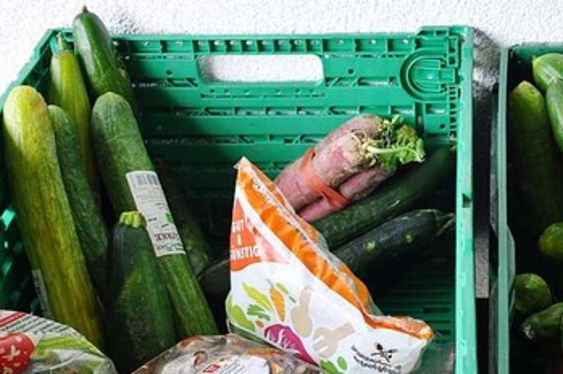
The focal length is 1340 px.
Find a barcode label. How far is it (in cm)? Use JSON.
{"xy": [155, 211], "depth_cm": 110.5}
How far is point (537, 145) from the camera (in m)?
1.154
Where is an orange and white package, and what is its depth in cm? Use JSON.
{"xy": [312, 297], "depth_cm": 99.5}
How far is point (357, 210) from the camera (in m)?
1.154
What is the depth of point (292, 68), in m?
1.219
